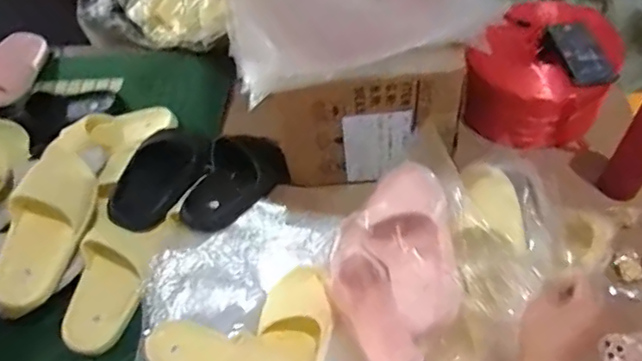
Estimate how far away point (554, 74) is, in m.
0.911
